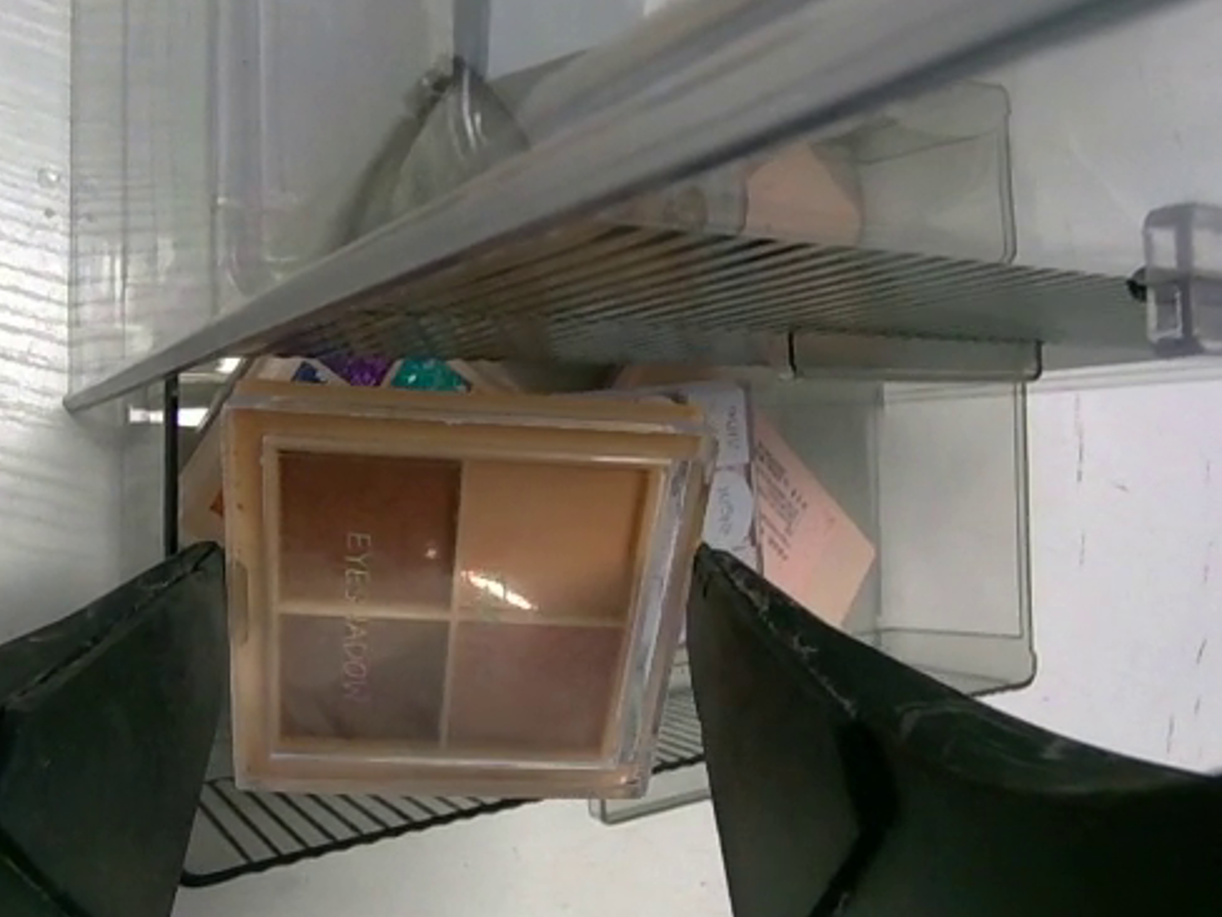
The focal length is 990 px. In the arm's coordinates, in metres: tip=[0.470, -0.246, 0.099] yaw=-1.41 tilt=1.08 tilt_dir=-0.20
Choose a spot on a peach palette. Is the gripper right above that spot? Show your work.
Peach palette: at (456, 569)
Where the gripper would land: (456, 566)
Offset right in the picture ≈ -0.004 m
Offset up in the picture ≈ 0.000 m
Picture right, in the arm's axes = (cos(yaw), sin(yaw)) = (cos(-1.41), sin(-1.41)) = (0.160, -0.987)
Picture up, in the arm's axes = (-sin(yaw), cos(yaw)) = (0.987, 0.160)
Move = offset right × picture right + offset up × picture up = -0.004 × (0.160, -0.987) + 0.000 × (0.987, 0.160) = (-0.001, 0.004) m
Target = tip + move = (0.470, -0.246) + (-0.001, 0.004) = (0.469, -0.242) m
Length of the move = √((-0.001)² + 0.004²) = 0.004 m
Lined up (within 0.02 m)? 0.004 < 0.02, so yes
